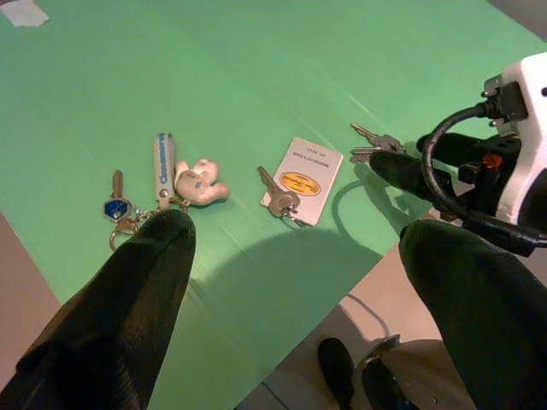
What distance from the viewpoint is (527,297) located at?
0.062 meters

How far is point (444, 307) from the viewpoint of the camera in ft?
0.266

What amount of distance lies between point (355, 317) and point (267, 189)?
618 millimetres

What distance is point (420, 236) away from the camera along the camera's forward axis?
9.4 centimetres

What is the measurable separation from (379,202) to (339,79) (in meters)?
0.146

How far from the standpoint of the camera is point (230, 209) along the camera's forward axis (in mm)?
285

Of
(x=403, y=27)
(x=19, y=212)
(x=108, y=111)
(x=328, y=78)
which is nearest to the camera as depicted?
(x=19, y=212)

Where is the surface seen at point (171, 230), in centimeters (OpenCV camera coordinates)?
(-2.6, 0.6, 8.5)

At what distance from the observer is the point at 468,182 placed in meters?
0.229

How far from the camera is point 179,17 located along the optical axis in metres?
0.376

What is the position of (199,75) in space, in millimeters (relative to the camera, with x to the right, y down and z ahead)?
(-78, -131, 344)

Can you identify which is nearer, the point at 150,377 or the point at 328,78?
the point at 150,377

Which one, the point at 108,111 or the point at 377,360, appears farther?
the point at 377,360

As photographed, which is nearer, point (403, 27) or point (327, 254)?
point (327, 254)

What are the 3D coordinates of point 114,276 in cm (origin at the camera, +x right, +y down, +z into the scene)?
(-3.1, 1.3, 6.5)

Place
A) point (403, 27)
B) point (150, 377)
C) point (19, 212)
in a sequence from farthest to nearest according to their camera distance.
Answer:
point (403, 27) > point (19, 212) > point (150, 377)

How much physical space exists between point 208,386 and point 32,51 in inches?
13.79

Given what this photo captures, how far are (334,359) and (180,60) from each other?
67.6 centimetres

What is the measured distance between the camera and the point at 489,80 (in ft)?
0.651

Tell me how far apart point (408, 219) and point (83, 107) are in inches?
12.22

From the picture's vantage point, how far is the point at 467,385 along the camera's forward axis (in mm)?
73

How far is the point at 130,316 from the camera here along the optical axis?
0.060 m

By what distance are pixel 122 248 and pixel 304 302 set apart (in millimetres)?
208
